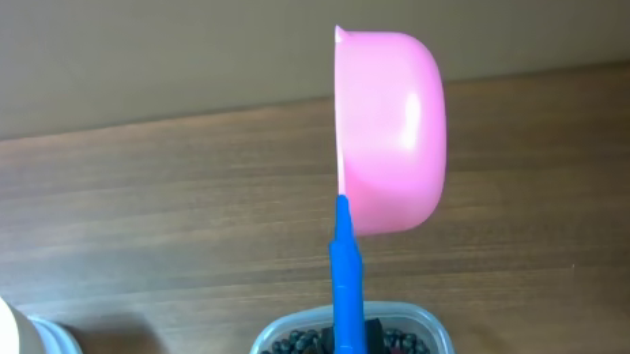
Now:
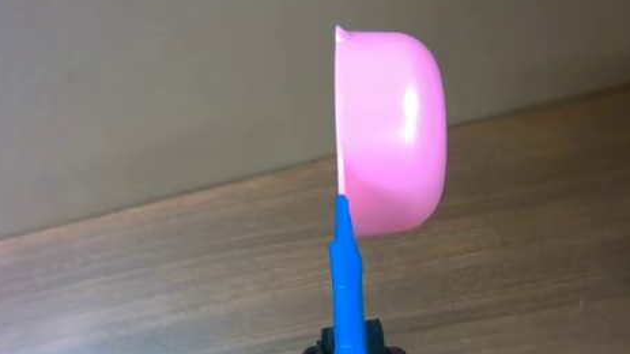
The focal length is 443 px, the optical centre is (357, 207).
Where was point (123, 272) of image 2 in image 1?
[117, 188]
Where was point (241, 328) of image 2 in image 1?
[234, 255]
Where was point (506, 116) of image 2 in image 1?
[523, 77]
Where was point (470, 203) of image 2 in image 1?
[475, 159]
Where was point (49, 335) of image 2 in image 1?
[39, 241]
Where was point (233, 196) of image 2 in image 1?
[236, 124]
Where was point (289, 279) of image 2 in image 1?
[286, 213]
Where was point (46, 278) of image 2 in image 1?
[38, 185]
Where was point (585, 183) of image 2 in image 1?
[592, 152]
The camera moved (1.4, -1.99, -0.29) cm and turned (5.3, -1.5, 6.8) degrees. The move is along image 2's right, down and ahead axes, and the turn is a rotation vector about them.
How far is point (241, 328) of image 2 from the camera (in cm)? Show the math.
Same point in image 1: (234, 255)
Lens distortion: small
Without the rotation = (234, 255) rotated by (-5.3, 1.5, -6.8) degrees = (254, 310)
Shift in y = 310 - 328 = -18 px
Pixels from centre = 310 - 207 = 103 px
Depth = (focal length * move down - pixels from centre * move ahead) / shift = (443 * (-1.99) - 103 * (-0.29)) / (-18) = (-881.57 - (-29.87)) / (-18) = -851.7 / (-18) = 47.3 cm
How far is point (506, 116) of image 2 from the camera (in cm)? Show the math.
Same point in image 1: (523, 77)
Lens distortion: small
Without the rotation = (523, 77) rotated by (-5.3, 1.5, -6.8) degrees = (518, 100)
Shift in y = 100 - 116 = -16 px
Pixels from centre = 100 - 207 = -107 px
Depth = (focal length * move down - pixels from centre * move ahead) / shift = (443 * (-1.99) - (-107) * (-0.29)) / (-16) = (-881.57 - 31.03) / (-16) = -912.6 / (-16) = 57.0 cm
